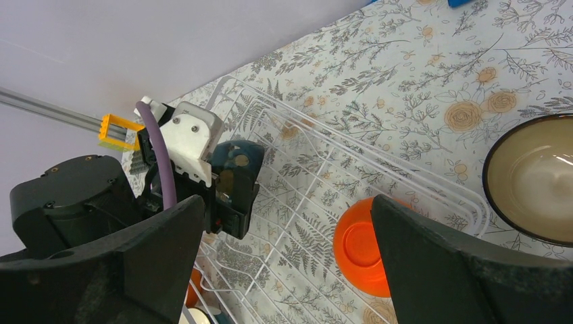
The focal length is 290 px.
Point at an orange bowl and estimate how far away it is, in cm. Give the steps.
Position in the image: (355, 244)
Edges: (350, 207), (365, 292)
Apparent span = sqrt((365 - 350)**2 + (292 - 207)**2) = 86 px
Actual span ~ 8.9 cm
Depth = focal length * actual span / apparent span = 290 * 8.9 / 86 = 30.0 cm
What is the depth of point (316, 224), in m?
0.428
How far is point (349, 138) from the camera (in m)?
0.428
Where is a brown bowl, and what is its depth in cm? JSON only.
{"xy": [528, 165], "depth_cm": 29.0}
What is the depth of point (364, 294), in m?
0.364
